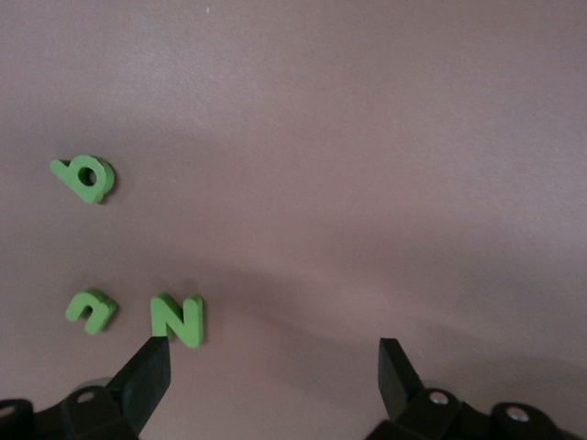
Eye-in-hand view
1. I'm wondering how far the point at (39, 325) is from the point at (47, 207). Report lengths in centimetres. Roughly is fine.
8 centimetres
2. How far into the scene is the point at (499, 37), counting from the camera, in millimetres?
179 millimetres
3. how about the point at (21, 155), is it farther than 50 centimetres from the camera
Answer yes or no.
No
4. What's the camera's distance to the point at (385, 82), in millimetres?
187 millimetres
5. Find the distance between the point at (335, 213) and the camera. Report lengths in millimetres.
202 millimetres
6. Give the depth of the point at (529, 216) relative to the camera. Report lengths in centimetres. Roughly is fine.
19 centimetres
